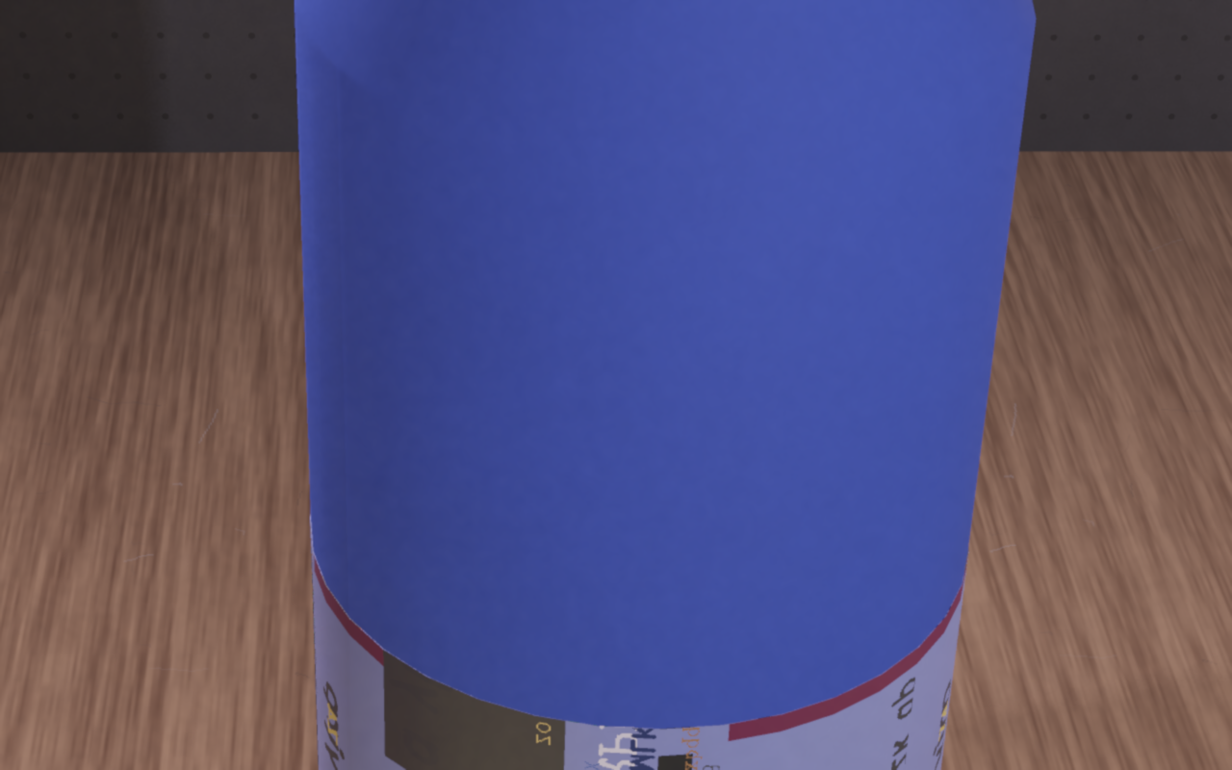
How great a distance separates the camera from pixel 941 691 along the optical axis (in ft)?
1.200

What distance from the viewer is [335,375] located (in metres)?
0.334

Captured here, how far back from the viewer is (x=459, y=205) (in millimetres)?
303

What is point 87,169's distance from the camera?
0.768m

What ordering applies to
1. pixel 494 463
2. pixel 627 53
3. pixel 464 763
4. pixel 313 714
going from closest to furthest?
1. pixel 627 53
2. pixel 494 463
3. pixel 464 763
4. pixel 313 714

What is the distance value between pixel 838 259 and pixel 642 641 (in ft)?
0.178

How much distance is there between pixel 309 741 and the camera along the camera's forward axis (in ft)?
1.862

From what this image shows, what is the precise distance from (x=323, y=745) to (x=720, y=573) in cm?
7.9

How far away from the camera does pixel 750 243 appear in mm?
299

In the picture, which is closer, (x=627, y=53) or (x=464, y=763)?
(x=627, y=53)

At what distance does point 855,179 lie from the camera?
299mm

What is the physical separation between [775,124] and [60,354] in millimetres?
424

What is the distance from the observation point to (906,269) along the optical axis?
31.1cm

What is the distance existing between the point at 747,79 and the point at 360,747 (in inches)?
4.51

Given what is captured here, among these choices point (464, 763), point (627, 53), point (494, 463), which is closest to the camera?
point (627, 53)

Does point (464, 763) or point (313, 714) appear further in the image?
point (313, 714)

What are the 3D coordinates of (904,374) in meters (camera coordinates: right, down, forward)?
(0.033, -0.001, 0.320)

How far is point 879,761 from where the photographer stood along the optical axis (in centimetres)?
35.4

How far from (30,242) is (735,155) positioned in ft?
1.548

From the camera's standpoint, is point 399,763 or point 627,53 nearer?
point 627,53

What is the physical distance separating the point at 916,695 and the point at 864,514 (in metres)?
0.038

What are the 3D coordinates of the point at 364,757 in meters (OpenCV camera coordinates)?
(-0.033, 0.049, 0.360)

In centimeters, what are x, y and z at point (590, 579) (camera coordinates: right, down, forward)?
(-0.3, 2.3, 32.3)
